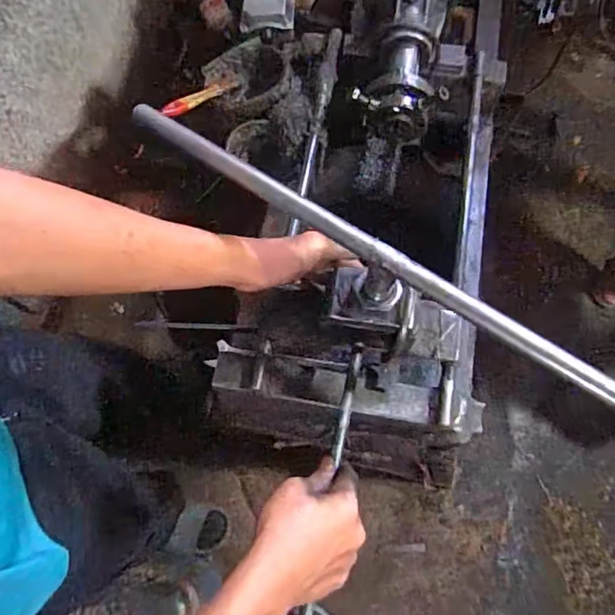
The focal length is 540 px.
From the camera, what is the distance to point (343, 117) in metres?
0.790

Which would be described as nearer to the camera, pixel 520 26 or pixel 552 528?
pixel 552 528

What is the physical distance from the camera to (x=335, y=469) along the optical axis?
1.637ft

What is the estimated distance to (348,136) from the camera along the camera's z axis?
0.805 metres

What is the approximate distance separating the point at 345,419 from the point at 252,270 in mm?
173

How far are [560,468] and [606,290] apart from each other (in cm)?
47.7

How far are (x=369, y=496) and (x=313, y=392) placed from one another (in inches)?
28.42

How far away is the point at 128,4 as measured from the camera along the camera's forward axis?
1.411 meters

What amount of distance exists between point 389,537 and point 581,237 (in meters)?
0.931

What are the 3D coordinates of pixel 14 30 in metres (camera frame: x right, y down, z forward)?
(-0.587, -0.556, 1.058)

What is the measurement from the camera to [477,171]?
0.789 metres

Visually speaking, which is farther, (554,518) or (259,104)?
(554,518)

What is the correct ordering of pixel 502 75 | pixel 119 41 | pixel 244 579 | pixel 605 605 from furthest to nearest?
pixel 119 41 → pixel 605 605 → pixel 502 75 → pixel 244 579

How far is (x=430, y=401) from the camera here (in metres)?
0.585

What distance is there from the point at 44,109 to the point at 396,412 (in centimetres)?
105.9

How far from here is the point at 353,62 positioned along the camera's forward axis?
73.8cm

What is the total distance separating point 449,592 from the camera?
3.907 feet

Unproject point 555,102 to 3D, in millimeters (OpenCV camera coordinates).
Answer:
(766, -634, 1608)

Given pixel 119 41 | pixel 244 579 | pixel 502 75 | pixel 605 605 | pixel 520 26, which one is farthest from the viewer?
pixel 520 26

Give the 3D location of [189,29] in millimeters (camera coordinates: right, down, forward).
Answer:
(-352, -833, 1569)

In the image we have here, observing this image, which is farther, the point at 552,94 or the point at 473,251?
the point at 552,94

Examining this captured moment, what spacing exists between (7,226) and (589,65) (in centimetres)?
179.9

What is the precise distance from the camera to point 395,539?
3.925 ft
